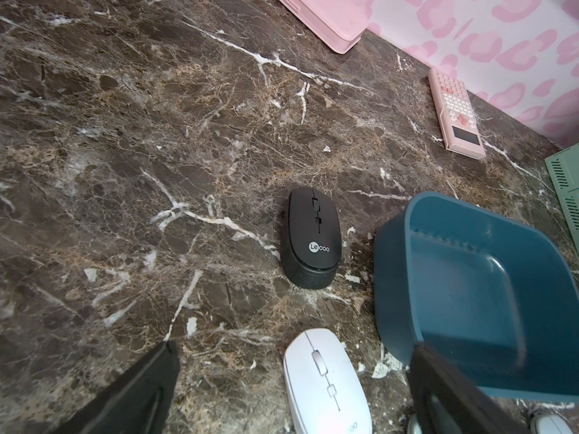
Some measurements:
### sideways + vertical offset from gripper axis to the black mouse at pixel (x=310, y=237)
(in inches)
right: 0.7; down: 1.1

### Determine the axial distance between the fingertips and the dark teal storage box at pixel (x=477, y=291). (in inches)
6.7

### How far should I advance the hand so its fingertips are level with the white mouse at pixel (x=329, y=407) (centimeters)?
3.8

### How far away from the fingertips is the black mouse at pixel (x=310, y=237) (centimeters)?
13.2

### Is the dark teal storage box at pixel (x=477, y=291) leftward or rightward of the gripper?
right

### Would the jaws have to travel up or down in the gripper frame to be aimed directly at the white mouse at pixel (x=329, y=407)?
down

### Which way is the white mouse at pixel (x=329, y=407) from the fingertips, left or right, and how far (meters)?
right: 0.028

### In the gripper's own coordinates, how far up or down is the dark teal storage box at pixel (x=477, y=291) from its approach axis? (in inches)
down: 5.1

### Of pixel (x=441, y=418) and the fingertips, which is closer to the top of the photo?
the fingertips

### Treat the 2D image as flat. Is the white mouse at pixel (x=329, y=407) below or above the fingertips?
below

